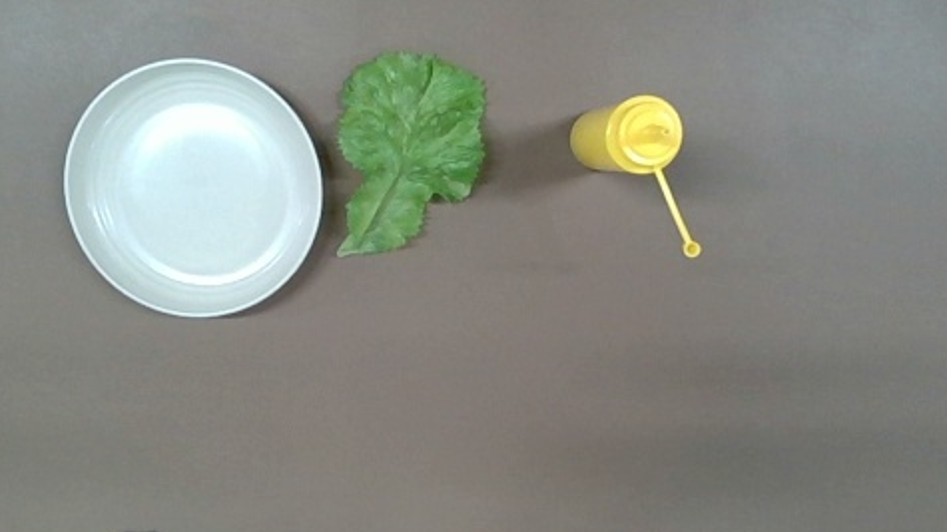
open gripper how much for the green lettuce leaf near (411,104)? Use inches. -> 4.2 in.
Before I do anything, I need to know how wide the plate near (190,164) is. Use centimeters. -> 20.1 cm.
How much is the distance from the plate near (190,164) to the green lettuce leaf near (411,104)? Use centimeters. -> 18.2 cm.
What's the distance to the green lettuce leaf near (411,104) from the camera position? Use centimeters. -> 58.7 cm.
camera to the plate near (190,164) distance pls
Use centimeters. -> 60.9 cm.
